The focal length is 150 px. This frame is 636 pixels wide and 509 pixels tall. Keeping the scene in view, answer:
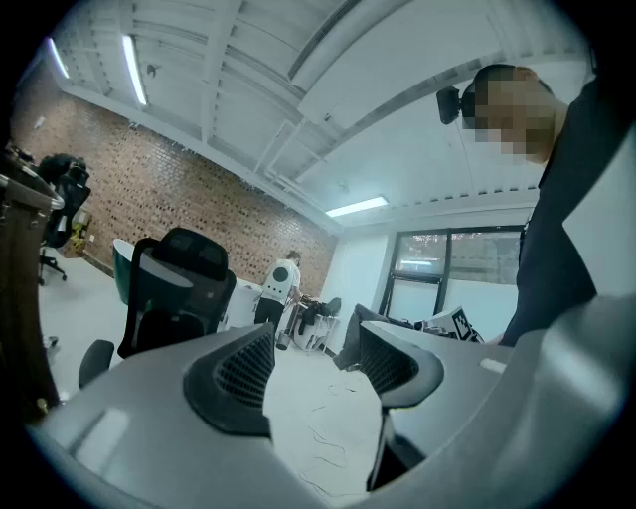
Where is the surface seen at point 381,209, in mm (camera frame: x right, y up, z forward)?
(1244, 868, 2802)

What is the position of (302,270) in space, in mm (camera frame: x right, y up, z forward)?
(-343, -389, 3179)

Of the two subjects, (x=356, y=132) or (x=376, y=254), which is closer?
(x=356, y=132)

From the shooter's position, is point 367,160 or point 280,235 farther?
point 280,235

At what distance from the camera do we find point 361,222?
320.2 cm

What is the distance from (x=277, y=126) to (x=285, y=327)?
315.2 centimetres

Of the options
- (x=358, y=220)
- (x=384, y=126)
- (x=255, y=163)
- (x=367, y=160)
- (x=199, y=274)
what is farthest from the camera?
(x=358, y=220)

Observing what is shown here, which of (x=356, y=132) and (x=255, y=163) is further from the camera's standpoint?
(x=255, y=163)

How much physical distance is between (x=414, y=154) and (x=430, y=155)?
193mm

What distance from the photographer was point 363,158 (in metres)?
1.815

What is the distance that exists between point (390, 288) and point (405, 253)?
0.728 meters

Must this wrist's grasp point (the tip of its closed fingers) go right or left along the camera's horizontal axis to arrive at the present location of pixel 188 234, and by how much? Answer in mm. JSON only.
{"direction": "left", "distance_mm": 601}

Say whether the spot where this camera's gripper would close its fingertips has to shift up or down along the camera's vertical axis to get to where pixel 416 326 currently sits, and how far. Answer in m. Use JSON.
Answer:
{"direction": "down", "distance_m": 0.106}

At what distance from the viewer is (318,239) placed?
342.5 centimetres

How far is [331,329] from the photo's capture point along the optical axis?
2.641 metres

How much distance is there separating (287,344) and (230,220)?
239.7cm

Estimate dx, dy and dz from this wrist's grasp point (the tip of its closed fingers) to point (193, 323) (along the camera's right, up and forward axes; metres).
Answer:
(-0.619, -0.293, 0.457)

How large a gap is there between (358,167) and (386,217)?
3.858ft

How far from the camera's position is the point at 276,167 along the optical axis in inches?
100.55

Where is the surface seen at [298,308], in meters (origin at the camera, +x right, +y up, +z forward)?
(-0.399, -1.120, 2.880)

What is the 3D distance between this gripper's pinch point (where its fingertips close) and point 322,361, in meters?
2.745

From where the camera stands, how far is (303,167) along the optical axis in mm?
2366

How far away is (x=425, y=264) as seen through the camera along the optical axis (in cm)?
220.1

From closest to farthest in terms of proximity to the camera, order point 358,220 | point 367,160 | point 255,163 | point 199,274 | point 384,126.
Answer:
point 199,274, point 384,126, point 367,160, point 255,163, point 358,220

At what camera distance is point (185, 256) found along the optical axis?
55.0 cm

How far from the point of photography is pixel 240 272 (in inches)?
96.27

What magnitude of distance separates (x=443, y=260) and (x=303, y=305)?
102.14 inches
